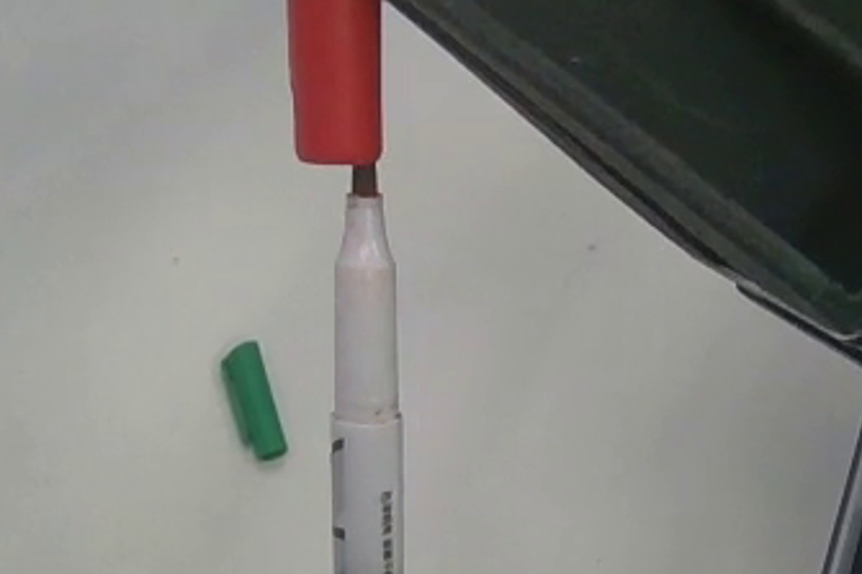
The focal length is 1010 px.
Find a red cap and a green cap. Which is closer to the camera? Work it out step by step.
Red cap: pixel (333, 1), depth ~ 11.3 cm
Green cap: pixel (243, 366), depth ~ 34.5 cm
Comparison: 11.3 < 34.5
Closer to the camera: red cap
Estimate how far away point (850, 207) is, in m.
0.116
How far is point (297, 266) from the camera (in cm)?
38.5
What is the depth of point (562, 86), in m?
0.111
